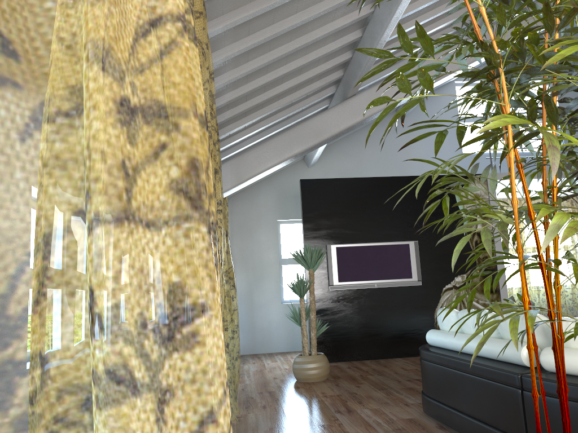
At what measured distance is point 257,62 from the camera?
4.15m

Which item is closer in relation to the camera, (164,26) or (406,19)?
(406,19)

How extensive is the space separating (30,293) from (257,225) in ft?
12.5

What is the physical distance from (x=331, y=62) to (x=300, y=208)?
4.04m

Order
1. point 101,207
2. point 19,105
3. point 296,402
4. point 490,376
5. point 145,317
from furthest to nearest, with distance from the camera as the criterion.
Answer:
point 145,317 → point 101,207 → point 19,105 → point 296,402 → point 490,376

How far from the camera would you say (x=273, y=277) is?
867 cm

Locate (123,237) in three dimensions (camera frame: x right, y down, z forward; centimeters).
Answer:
(-396, 49, 1201)

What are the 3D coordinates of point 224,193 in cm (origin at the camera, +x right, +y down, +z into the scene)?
(-71, -26, 553)

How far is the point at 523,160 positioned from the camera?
1.42m

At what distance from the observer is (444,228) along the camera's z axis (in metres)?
7.36

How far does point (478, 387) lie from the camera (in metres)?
2.97

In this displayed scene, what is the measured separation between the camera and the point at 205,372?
43.7 ft

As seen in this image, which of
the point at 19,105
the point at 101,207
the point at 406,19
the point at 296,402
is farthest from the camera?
the point at 101,207

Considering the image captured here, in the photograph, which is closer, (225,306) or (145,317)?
(225,306)

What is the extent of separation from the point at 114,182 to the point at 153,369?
471 centimetres

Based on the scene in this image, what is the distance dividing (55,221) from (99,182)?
251 centimetres

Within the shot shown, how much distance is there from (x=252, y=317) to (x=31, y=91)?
187 inches

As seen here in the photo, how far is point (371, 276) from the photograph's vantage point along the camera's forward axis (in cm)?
709

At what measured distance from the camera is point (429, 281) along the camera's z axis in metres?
7.21

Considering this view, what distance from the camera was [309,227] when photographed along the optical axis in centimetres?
716

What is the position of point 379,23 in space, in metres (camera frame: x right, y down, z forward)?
(0.78, -1.68, 4.36)

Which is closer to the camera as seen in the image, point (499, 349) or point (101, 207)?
point (499, 349)

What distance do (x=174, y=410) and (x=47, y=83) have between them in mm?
8814
